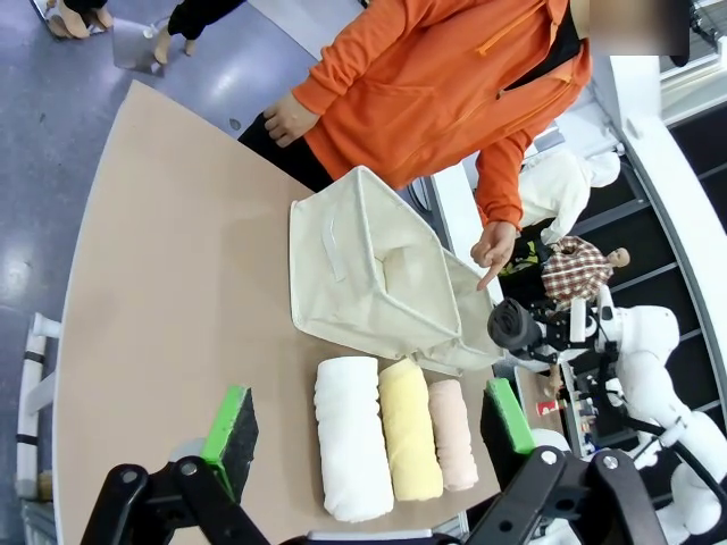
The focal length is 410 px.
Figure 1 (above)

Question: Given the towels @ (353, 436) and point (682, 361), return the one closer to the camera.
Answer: the towels @ (353, 436)

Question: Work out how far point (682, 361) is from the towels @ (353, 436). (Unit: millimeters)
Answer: 4556 mm

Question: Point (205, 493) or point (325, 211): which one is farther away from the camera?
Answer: point (325, 211)

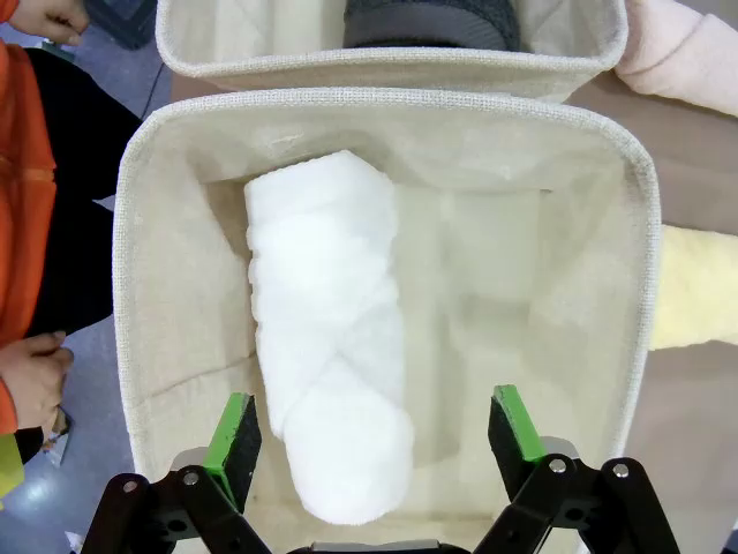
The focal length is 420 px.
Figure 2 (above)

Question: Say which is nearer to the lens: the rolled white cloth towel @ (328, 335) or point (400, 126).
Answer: point (400, 126)

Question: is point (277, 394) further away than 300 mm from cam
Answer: no

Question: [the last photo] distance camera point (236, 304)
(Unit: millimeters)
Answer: 247 mm

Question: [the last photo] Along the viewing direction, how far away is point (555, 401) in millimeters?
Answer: 220 mm

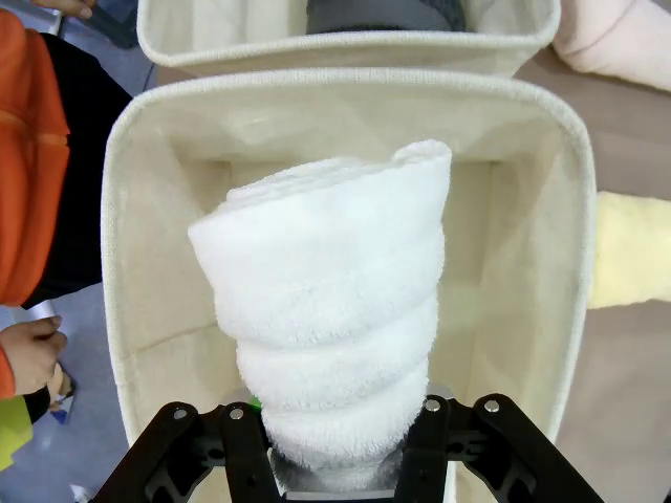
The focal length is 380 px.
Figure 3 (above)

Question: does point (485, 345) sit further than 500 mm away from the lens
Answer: no

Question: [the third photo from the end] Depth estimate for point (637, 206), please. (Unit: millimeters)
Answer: 4218 mm

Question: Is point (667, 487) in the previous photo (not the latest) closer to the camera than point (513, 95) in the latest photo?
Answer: no

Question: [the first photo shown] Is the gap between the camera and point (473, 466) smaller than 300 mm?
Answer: no

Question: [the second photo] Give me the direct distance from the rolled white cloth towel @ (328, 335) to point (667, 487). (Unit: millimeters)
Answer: 352 mm

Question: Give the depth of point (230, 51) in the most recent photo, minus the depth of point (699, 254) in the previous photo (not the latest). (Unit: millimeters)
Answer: -40 mm

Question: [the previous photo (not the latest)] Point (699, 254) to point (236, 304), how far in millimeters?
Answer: 289 mm

